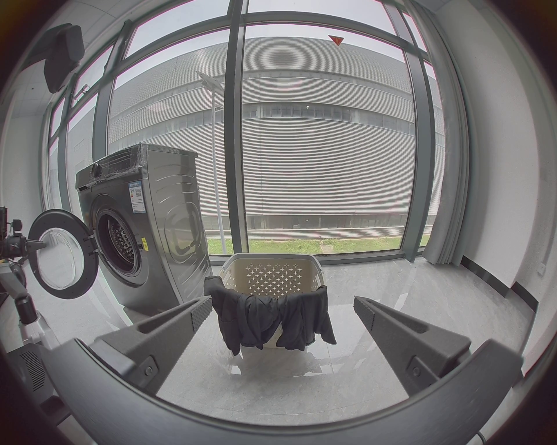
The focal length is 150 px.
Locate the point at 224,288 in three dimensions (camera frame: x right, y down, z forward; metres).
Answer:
(-0.168, 0.205, 0.425)

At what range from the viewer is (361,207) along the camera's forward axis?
1084mm

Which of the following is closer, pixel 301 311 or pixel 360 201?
pixel 301 311

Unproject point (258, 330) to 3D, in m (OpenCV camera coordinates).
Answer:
(-0.060, 0.326, 0.393)

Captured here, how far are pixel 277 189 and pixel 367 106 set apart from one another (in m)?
0.931

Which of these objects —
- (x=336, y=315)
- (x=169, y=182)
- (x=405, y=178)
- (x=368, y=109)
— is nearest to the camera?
(x=169, y=182)

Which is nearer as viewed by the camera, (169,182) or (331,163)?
(169,182)

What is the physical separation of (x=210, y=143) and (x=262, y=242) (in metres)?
0.836

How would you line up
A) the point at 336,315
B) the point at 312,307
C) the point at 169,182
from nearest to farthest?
1. the point at 312,307
2. the point at 169,182
3. the point at 336,315

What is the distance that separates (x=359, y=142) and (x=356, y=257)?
902 millimetres

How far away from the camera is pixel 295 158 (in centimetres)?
97.3

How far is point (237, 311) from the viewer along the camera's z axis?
1.313ft

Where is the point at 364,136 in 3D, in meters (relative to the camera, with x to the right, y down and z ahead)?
(0.622, -0.625, 0.913)

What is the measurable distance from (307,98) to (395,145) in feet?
2.548

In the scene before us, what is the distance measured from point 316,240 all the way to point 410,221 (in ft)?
2.906

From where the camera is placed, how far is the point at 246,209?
3.561 feet

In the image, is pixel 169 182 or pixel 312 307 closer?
pixel 312 307

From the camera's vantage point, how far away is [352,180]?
1021 millimetres

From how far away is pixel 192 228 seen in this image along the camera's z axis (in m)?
0.702

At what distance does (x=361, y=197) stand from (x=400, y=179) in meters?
0.407

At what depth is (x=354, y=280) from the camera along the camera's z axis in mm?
944

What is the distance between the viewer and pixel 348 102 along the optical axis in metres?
0.828

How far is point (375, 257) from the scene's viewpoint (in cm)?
114.3
